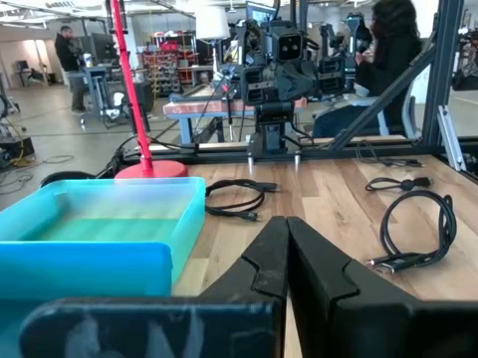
- To get my fingers lined up with the blue bin at pixel (0, 278), which way and how far do I move sideways? In cm, please.
= left: 29.5
- My hand camera: how far up or down to the blue bin at pixel (0, 278) from my aim? In cm, please.
= down: 16.5
- how far ahead of the gripper tips is the blue bin at pixel (0, 278) along its axis
In cm, please. Number only.
= 19.6
